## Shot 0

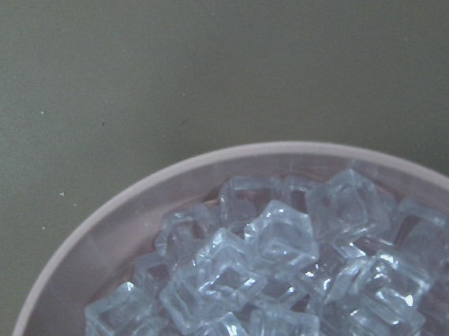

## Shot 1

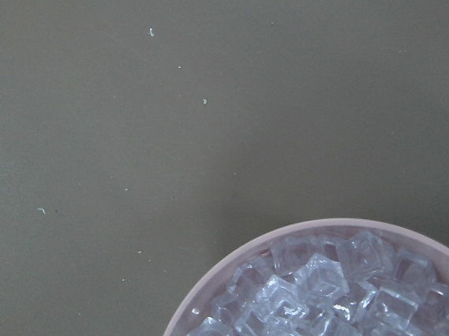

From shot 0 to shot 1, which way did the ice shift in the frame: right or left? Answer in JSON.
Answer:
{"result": "right"}
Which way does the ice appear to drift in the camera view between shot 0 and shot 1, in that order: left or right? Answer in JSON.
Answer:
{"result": "right"}
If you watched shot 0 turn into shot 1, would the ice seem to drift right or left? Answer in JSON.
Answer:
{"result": "right"}
